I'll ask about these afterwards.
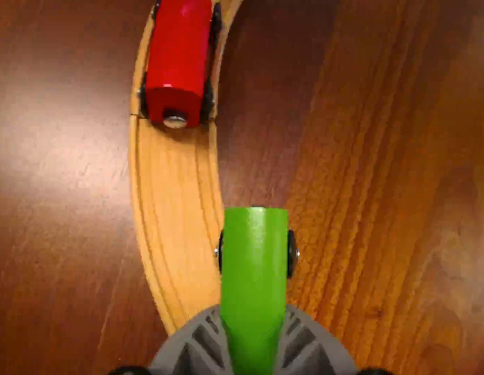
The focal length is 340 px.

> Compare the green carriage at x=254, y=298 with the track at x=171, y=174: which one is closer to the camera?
The green carriage is closer to the camera.
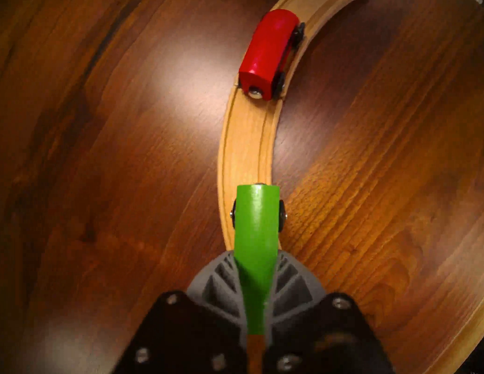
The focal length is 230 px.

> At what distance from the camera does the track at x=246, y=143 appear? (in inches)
6.6 in.
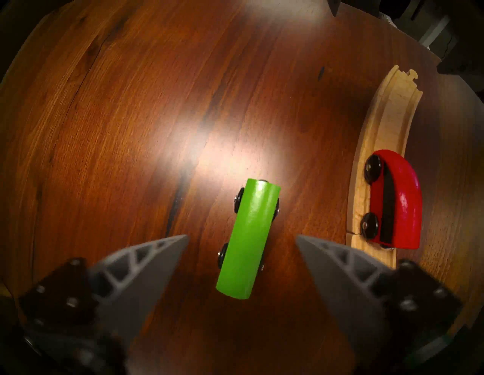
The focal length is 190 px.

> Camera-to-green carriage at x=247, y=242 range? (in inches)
4.2 in from the camera.
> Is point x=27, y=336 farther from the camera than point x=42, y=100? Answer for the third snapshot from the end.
no
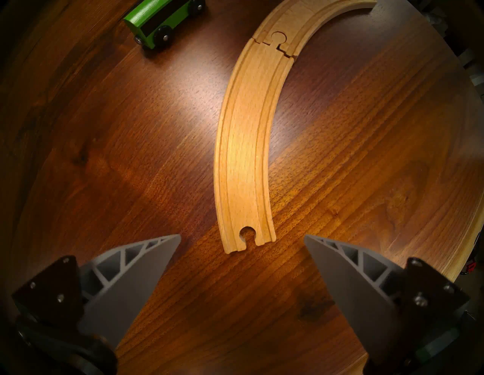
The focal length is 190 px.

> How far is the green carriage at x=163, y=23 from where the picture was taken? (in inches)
The depth is 4.9 in.
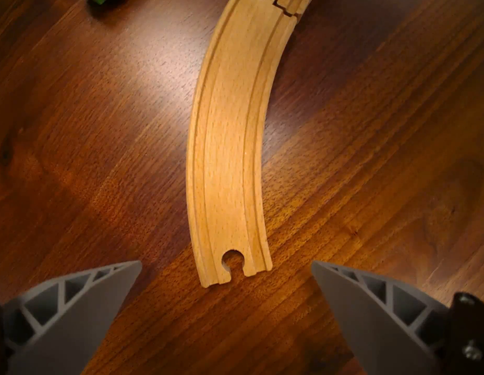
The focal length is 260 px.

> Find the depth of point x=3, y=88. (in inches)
That's 5.4 in.
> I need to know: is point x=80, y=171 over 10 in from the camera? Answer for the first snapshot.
no
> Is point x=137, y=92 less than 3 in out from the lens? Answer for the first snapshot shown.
no
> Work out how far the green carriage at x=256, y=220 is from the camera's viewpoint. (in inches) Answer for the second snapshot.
Roughly 4.5 in.
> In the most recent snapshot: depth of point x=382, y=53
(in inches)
Depth: 6.0 in.
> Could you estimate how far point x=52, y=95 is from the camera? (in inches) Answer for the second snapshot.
7.8 in from the camera.
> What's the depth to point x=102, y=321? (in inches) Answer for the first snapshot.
I'd estimate 5.6 in.
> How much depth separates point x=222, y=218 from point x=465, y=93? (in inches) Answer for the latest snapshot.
Around 0.9 in deeper.
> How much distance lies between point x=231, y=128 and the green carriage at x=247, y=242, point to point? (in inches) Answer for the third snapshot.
It comes to 3.7 in.
